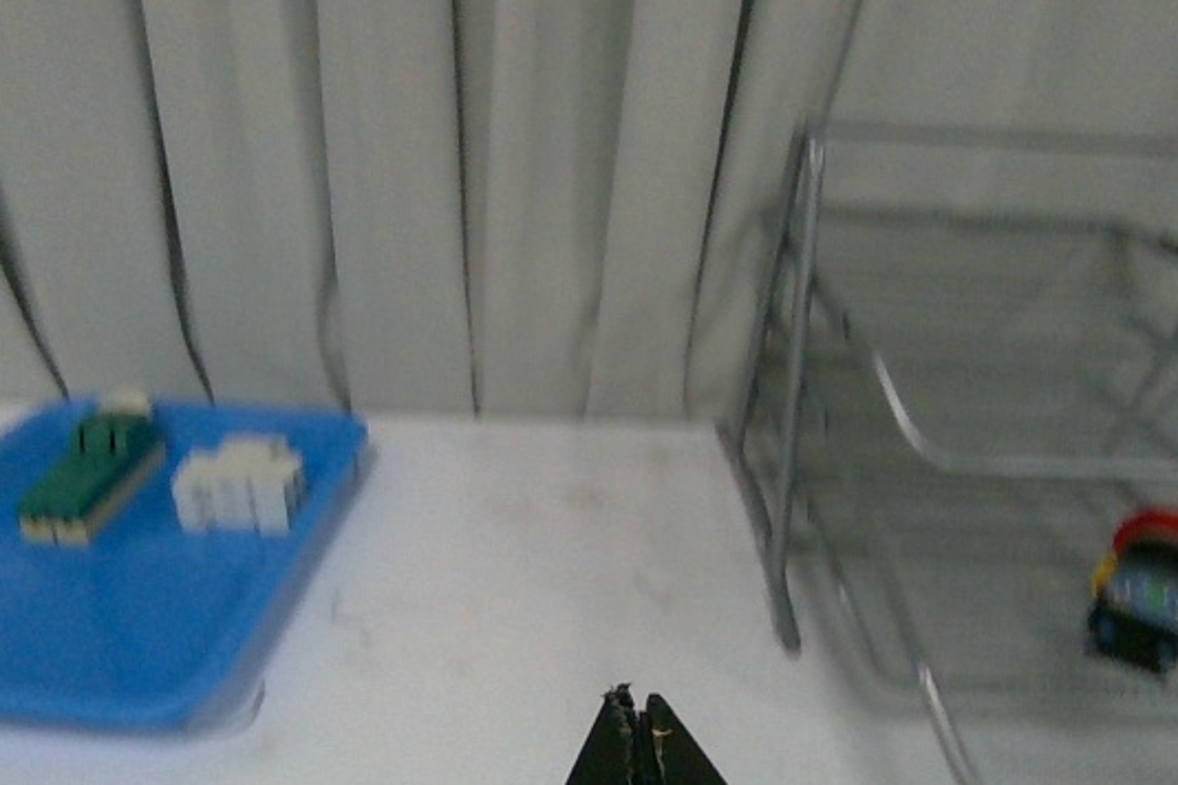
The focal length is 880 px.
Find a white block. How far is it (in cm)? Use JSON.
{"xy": [237, 486], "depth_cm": 55.6}
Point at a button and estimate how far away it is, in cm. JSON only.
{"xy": [1150, 587], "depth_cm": 34.7}
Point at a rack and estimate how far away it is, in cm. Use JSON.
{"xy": [790, 459], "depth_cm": 51.5}
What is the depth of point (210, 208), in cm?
61.9
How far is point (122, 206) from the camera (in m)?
0.625
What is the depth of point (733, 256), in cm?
64.2
